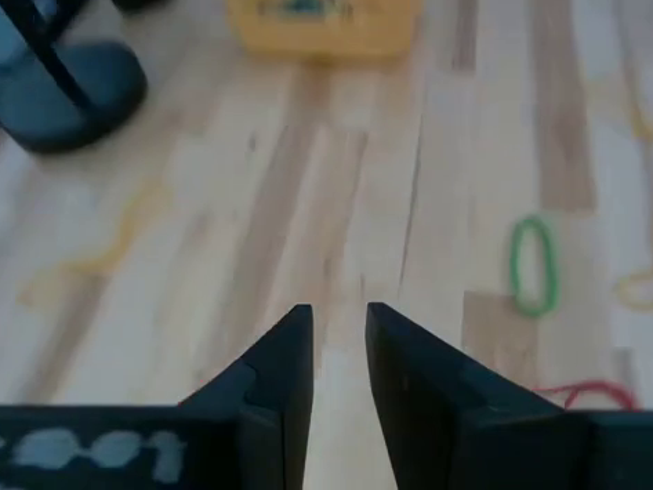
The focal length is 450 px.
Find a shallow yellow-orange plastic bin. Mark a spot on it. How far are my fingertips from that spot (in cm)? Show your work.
Where the fingertips would meet: pixel (344, 324), depth ≈ 11.0 cm
Shallow yellow-orange plastic bin: pixel (319, 25), depth ≈ 40.9 cm
Forward = object depth - fingertip depth = 40.9 - 11.0 = 29.9 cm
Right of the fingertips ≈ 0.5 cm
Down from the fingertips ≈ -22.2 cm
Distance = sqrt(forward^2 + right^2 + down^2) = sqrt(29.9^2 + 0.5^2 + (-22.2)^2) = 37.2 cm
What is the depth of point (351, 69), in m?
0.443
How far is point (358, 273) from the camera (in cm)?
32.4
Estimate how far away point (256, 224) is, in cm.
36.0
